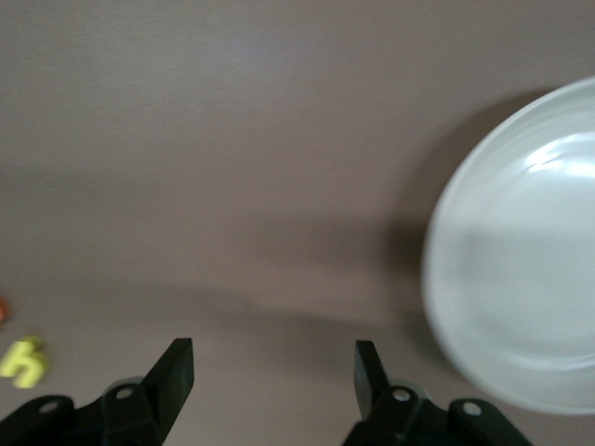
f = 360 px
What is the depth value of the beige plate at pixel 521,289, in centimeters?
Roughly 22.7 cm.

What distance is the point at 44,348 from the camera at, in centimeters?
Roughly 25.3 cm.

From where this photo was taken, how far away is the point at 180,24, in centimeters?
Roughly 20.6 cm.

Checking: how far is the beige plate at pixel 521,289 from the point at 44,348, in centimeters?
Roughly 32.7 cm.

